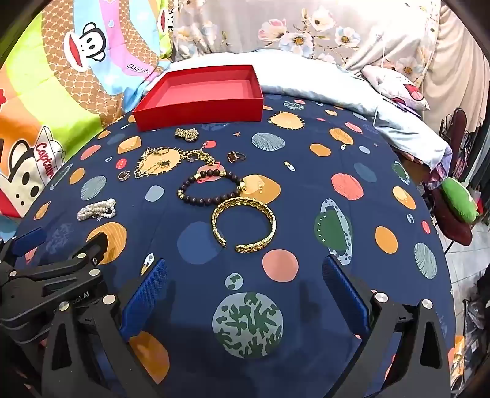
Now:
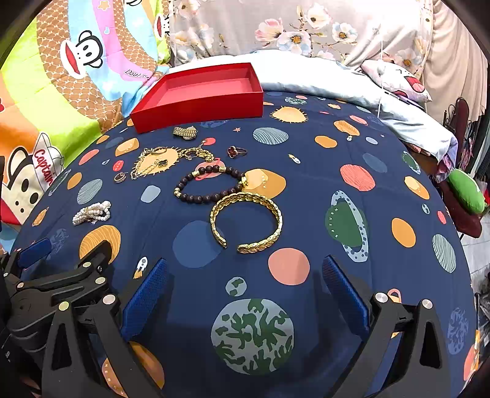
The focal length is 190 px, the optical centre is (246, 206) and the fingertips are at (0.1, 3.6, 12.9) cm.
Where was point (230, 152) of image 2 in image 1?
[229, 157]
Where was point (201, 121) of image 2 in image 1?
[202, 123]
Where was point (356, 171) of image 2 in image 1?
[347, 181]
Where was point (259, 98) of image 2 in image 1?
[259, 104]
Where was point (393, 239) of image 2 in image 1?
[375, 245]
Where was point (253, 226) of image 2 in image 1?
[249, 228]
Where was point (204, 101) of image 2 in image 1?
[206, 104]
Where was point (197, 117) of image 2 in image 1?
[199, 119]
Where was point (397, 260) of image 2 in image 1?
[379, 265]
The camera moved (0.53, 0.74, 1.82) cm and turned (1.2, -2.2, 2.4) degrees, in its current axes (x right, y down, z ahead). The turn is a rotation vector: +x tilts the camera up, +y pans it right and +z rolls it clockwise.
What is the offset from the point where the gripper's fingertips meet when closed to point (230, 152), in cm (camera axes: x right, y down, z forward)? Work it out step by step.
Match in image 1: (229, 157)
Lens distortion: small
Corrected for the turn = (229, 157) rotated by (-1.2, 2.2, -2.4) degrees = (234, 162)
Parallax in y = 162 - 152 = 10 px
Pixels from centre = 162 - 206 = -44 px
Depth = (focal length * move down - pixels from centre * move ahead) / parallax = (190 * 0.74 - (-44) * 1.82) / 10 = (140.6 - (-80.08)) / 10 = 220.68 / 10 = 22.1 cm
Right of the camera = (x - centre x) * depth / focal length = (230 - 246) * 22.1 / 190 = -1.9 cm
Down from the camera = (y - centre y) * depth / focal length = (152 - 206) * 22.1 / 190 = -6.3 cm
From the fingertips = (right, down, depth) - fingertips = (-1.9, -6.3, 22.1) - (0.1, 3.6, 12.9) = (-2.0, -9.9, 9.2) cm
Is that point where the fingertips would close? no
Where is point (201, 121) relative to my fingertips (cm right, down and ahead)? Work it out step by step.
Match in image 1: (202, 123)
Lens distortion: small
Corrected for the turn = (202, 123) rotated by (-1.2, 2.2, -2.4) degrees = (207, 130)
Parallax in y = 130 - 121 = 9 px, too small to triangulate
Depth by eye ~ 29.2 cm
Right of the camera ~ -7.5 cm
Down from the camera ~ -14.3 cm
From the fingertips = (right, down, depth) - fingertips = (-7.5, -14.3, 29.2) - (0.1, 3.6, 12.9) = (-7.6, -17.9, 16.3) cm
Is that point where the fingertips would close? no
